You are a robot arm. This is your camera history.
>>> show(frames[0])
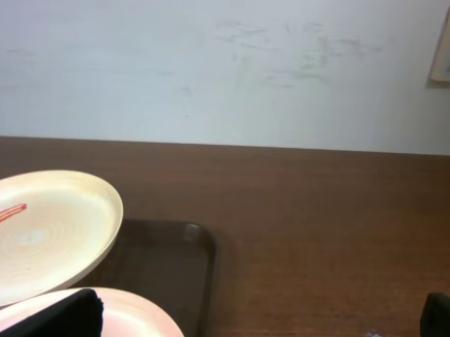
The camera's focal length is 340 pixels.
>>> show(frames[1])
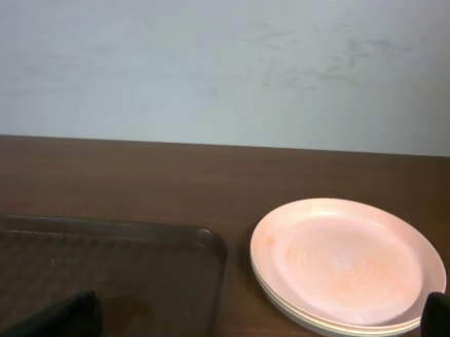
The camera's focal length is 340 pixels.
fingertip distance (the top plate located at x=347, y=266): 27.4 centimetres
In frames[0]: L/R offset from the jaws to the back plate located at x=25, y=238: left by 24.6 centimetres
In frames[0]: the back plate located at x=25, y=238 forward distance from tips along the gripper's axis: 21.9 centimetres
